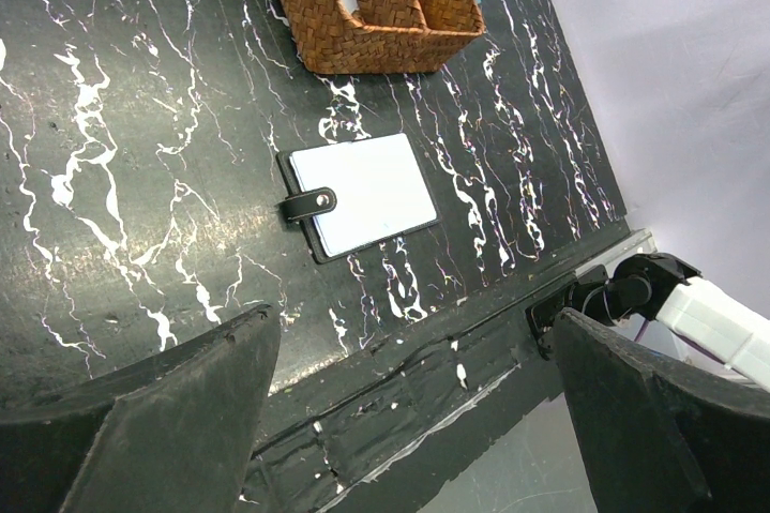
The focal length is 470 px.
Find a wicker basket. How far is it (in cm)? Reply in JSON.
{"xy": [403, 35], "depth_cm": 42.5}
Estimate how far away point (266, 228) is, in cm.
38.3
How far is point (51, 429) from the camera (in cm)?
5.8
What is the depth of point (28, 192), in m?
0.289
